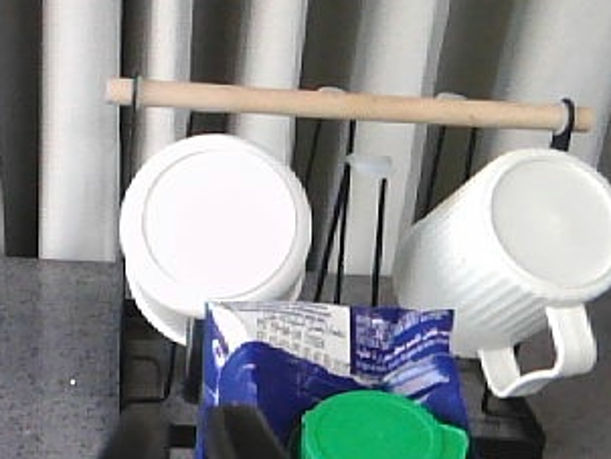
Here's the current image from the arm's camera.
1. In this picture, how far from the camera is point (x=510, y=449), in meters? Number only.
0.537
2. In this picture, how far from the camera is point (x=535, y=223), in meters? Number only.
0.460
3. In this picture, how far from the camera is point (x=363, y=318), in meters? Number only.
0.258
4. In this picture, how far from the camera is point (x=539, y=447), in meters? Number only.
0.537
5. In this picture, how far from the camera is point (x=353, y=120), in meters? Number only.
0.513
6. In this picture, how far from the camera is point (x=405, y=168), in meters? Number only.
0.688
